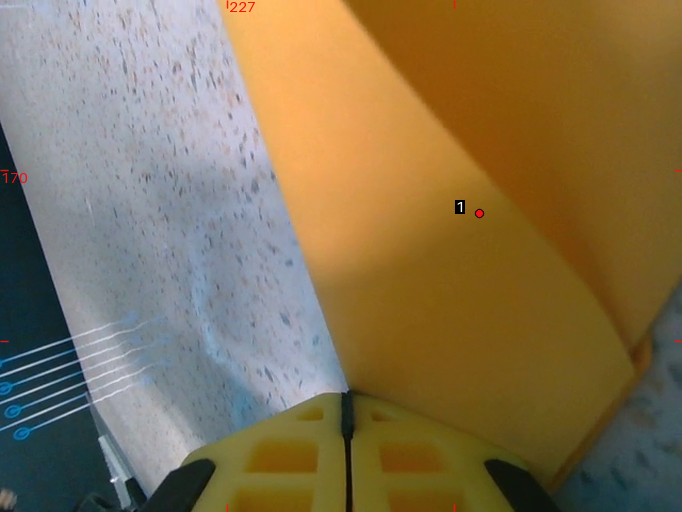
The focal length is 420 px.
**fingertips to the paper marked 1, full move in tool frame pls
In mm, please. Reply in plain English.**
18 millimeters right, 52 millimeters up and 12 millimeters back to get there.

